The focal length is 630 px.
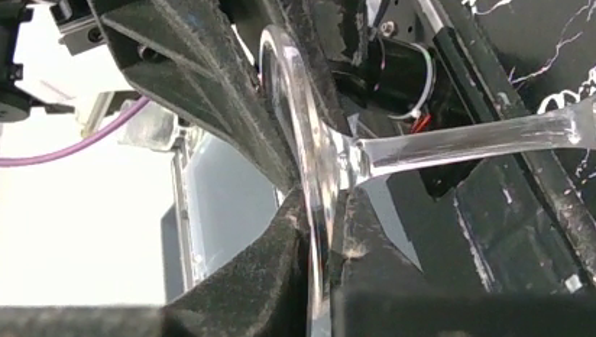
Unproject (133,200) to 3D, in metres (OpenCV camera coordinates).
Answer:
(-0.653, 0.123, 2.615)

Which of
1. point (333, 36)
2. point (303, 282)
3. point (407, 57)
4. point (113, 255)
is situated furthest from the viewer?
point (113, 255)

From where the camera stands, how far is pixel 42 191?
8.073 ft

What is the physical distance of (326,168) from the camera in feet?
0.483

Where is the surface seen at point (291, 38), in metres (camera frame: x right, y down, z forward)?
(-0.001, -0.033, 0.157)

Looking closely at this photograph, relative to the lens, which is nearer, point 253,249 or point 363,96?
point 253,249

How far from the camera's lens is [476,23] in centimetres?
47.8

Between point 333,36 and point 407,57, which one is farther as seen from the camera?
point 407,57

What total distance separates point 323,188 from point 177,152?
959 millimetres

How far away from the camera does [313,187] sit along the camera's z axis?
0.139m

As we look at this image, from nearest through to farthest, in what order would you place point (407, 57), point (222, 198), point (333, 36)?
1. point (333, 36)
2. point (407, 57)
3. point (222, 198)

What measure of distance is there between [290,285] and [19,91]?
44.7cm

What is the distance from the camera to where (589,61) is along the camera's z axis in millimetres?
382

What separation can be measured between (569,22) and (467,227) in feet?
0.535

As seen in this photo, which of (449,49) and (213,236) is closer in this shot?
(449,49)

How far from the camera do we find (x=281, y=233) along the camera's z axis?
111 millimetres

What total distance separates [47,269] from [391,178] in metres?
2.045

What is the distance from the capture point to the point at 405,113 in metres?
0.501

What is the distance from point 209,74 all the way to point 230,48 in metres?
0.021

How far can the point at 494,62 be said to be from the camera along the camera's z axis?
457 mm

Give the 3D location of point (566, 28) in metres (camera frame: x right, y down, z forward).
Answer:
(0.180, -0.094, 0.400)

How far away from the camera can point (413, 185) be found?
1.697ft

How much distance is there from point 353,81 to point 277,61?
0.986 ft
